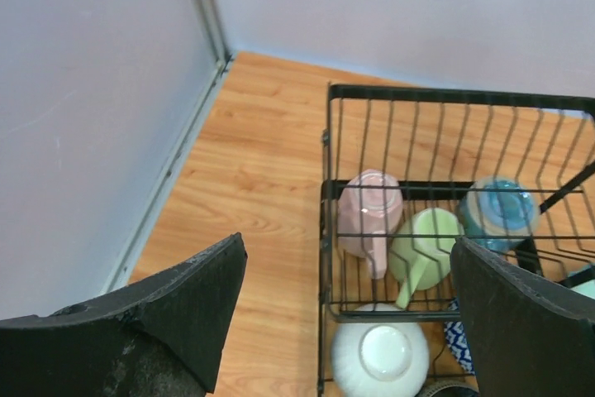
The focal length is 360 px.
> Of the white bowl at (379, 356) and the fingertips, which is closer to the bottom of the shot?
The white bowl at (379, 356)
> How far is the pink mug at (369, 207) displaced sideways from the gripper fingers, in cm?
Right: 2 cm
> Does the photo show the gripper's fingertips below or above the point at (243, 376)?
Above
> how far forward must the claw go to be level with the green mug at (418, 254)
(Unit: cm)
12 cm
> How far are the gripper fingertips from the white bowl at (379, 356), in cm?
26 cm
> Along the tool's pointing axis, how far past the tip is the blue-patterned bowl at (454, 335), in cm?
7 cm
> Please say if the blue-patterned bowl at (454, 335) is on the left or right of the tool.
Right
